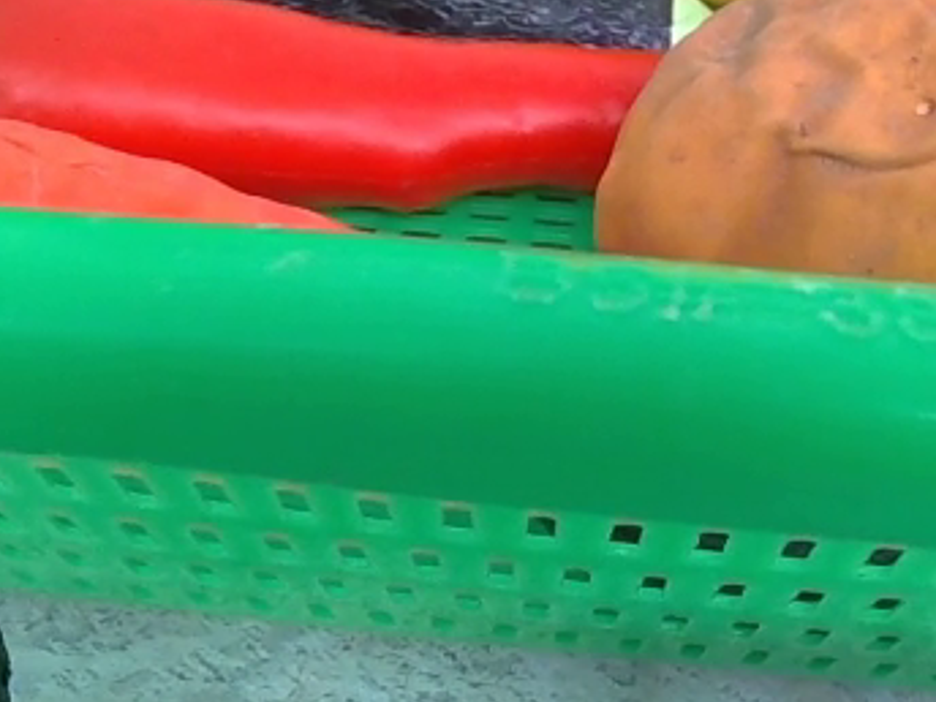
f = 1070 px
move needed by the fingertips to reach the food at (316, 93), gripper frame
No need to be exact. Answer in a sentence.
Measured from the fingertips in the gripper frame, the food at (316, 93) lies 3 centimeters to the left, 2 centimeters up and 10 centimeters forward.
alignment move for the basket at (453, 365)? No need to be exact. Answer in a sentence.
Along its own axes, the gripper should go toward the basket at (453, 365) by 1 centimeter to the left and 3 centimeters up.
